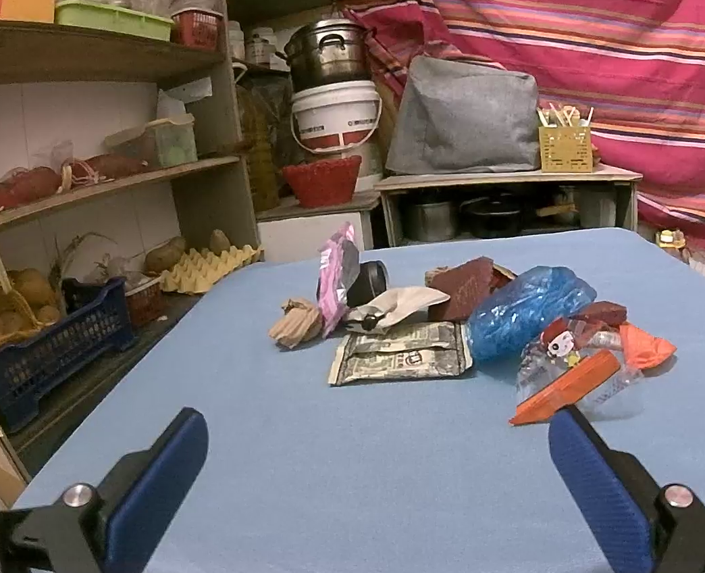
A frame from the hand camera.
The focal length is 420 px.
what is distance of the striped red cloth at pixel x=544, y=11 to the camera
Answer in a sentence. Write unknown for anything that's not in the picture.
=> It's about 43.8 inches away.
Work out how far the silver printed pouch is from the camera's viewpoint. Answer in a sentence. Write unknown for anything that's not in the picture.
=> The camera is 14.1 inches from the silver printed pouch.
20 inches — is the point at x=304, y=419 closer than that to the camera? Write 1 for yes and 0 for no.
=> 1
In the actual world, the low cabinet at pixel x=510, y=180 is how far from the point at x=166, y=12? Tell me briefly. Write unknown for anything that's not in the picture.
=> Just about 38.9 inches.
